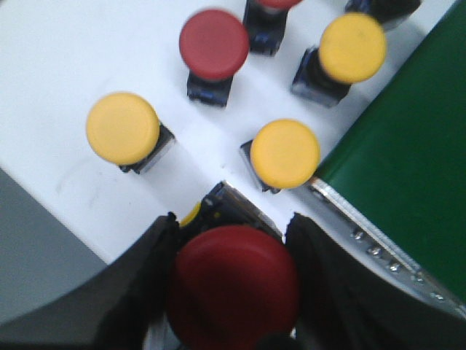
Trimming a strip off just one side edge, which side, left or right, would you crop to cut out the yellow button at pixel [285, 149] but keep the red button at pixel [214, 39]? right
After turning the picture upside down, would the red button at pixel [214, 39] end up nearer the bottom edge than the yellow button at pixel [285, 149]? yes
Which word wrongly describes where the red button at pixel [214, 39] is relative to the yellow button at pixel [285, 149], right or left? right
